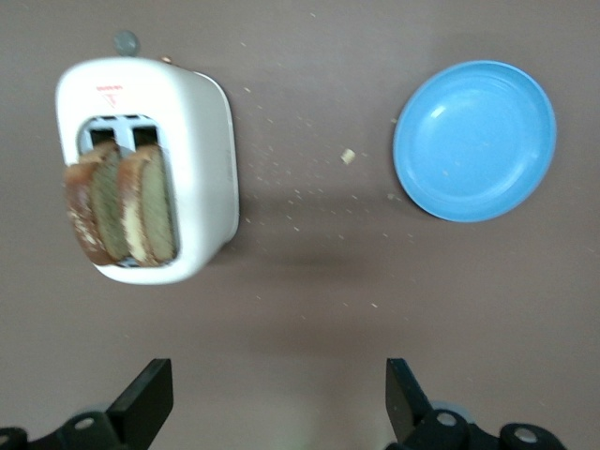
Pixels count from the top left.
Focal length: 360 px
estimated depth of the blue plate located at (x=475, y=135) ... 47 centimetres
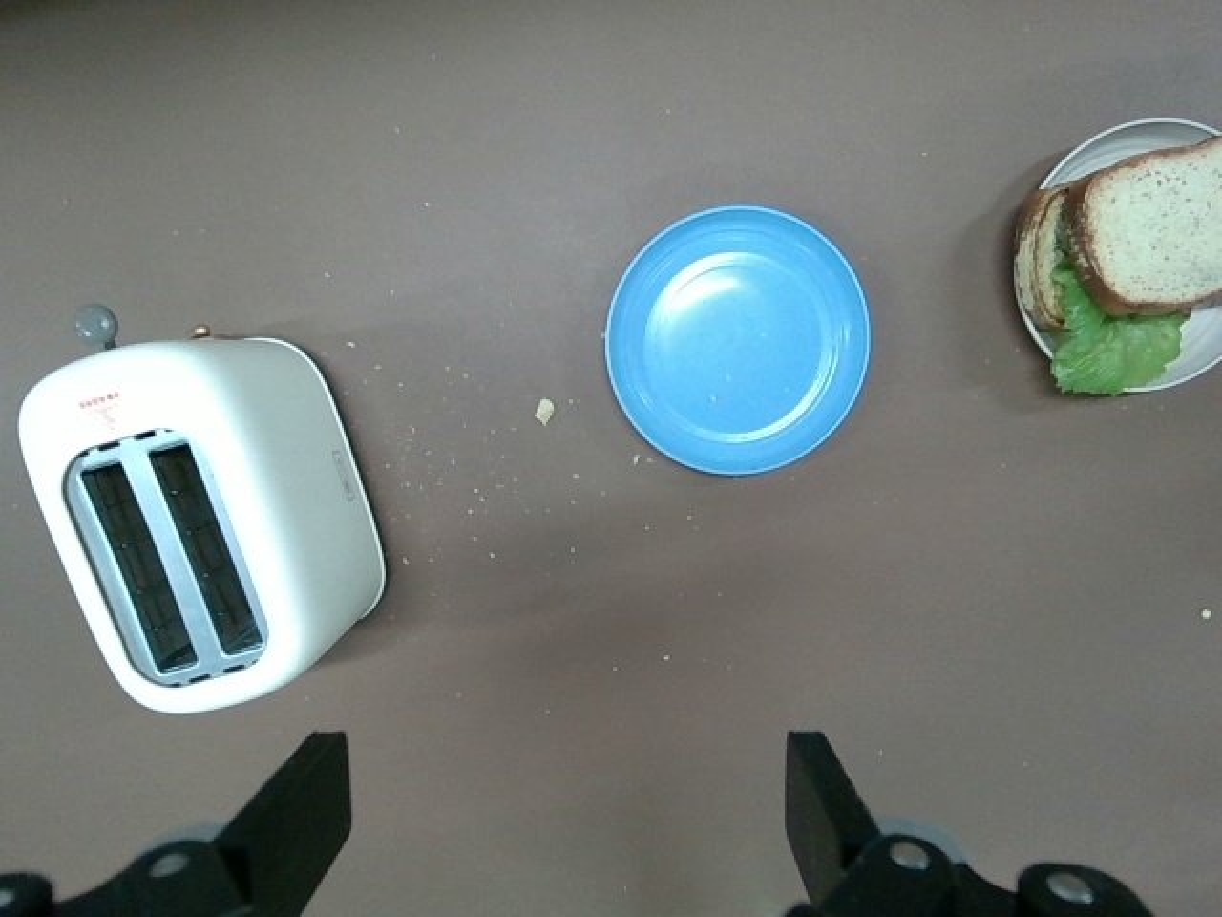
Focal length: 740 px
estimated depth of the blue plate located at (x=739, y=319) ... 57 centimetres
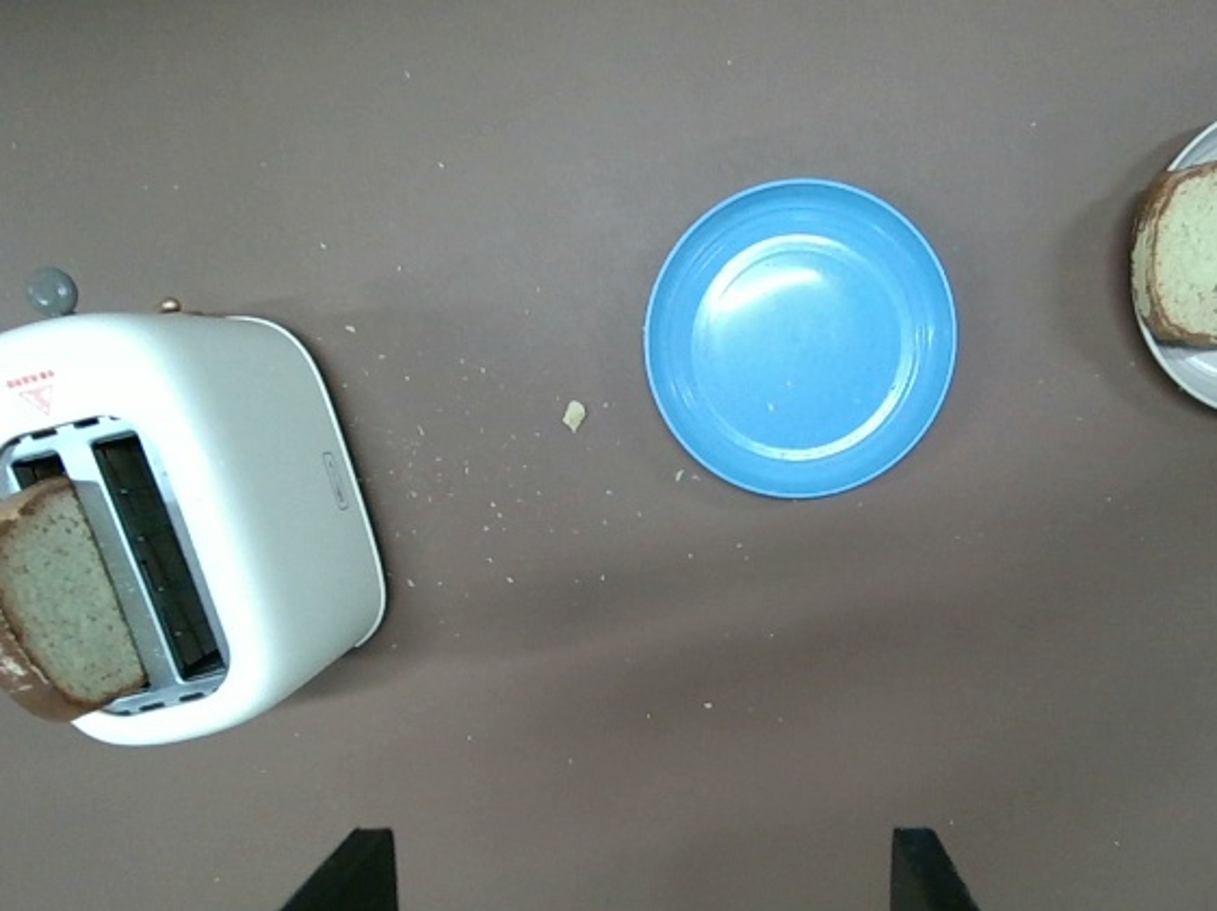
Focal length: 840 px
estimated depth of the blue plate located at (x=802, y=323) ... 55 centimetres
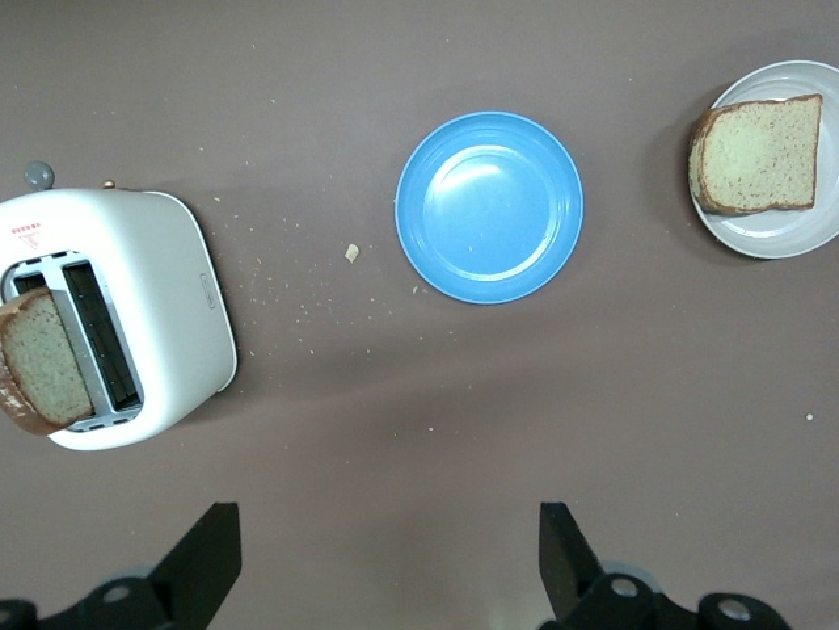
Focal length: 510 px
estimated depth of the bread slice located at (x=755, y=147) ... 51 centimetres
